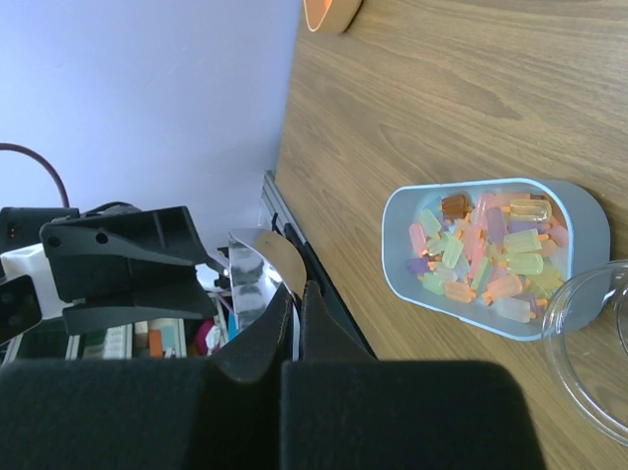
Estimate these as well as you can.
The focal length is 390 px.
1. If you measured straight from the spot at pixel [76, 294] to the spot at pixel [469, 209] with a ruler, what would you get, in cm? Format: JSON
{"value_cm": 31.1}
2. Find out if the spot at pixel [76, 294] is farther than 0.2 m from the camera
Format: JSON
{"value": true}
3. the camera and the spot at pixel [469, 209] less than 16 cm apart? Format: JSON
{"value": false}
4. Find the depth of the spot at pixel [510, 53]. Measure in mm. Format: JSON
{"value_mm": 288}
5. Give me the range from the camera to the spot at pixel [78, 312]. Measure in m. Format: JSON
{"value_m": 0.275}
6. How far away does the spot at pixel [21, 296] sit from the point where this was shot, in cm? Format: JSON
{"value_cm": 26.1}
